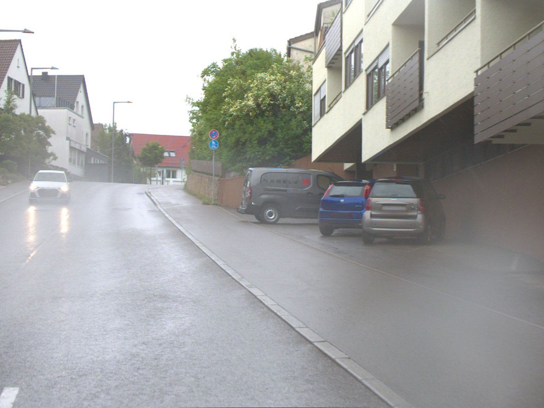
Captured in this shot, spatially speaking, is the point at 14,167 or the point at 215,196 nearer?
the point at 215,196

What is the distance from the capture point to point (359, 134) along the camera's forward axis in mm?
37616

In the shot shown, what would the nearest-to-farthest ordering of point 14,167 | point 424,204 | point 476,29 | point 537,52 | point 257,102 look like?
point 537,52 → point 476,29 → point 424,204 → point 257,102 → point 14,167

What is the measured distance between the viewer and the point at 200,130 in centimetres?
6634

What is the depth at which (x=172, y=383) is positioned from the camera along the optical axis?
9.02 metres

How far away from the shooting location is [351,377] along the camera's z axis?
9.43m

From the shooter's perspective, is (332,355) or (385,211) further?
(385,211)

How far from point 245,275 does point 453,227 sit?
36.0 feet

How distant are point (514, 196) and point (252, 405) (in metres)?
17.8

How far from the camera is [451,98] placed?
23.5 meters

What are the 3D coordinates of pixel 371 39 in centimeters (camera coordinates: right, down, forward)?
(296, -486, 3465)

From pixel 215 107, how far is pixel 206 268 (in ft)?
117

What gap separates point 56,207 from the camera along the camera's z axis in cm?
5146

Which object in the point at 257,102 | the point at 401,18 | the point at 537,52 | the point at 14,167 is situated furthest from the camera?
the point at 14,167

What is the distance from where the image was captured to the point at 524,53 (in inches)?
805

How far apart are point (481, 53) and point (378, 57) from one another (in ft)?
39.4

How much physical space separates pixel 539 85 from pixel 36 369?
9900mm

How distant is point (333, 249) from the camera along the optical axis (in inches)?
1017

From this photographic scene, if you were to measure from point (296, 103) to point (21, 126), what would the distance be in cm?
3435

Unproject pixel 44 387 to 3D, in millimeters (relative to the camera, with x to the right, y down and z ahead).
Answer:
(-1733, 1386, 8871)

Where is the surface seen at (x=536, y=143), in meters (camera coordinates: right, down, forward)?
(4.53, -1.03, 19.99)

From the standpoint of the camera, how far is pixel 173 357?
34.4 ft
